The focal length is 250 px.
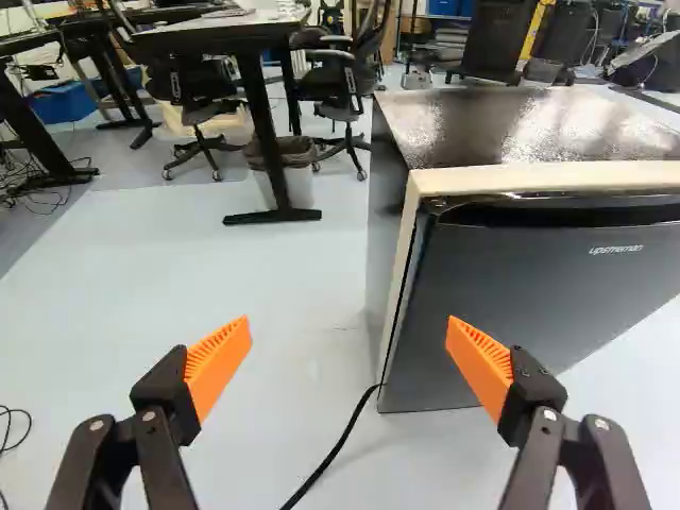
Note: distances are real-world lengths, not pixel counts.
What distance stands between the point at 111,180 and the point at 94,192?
16.5 centimetres

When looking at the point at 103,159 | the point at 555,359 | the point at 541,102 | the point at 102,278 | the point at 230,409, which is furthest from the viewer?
the point at 103,159

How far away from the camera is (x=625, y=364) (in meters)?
0.910

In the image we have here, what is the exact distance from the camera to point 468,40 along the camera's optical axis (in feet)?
10.277

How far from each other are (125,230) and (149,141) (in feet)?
4.600

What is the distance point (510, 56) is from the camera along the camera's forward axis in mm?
3047

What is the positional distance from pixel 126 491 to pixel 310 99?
194.4 centimetres

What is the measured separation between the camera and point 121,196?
171.3 centimetres

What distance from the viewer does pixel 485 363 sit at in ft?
0.438

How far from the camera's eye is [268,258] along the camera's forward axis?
4.217 feet

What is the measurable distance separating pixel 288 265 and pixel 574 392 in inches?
48.16

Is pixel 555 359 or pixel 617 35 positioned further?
pixel 617 35

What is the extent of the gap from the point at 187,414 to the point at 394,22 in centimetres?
530.8

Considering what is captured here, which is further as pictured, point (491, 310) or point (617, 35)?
point (617, 35)

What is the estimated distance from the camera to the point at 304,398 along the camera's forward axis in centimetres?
85.2

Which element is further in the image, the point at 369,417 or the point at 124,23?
the point at 124,23

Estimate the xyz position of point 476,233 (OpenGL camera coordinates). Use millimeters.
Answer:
(130, 33, -262)

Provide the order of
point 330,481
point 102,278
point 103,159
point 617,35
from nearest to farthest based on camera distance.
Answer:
point 330,481 → point 102,278 → point 103,159 → point 617,35

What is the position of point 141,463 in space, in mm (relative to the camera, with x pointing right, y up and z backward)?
(-72, -68, -84)

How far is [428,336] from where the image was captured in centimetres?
43.1

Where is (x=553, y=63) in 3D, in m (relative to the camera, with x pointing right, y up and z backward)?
(2.517, 2.520, -3.055)

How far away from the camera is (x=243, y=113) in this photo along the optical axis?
2.302 metres

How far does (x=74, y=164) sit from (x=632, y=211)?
10.873 feet
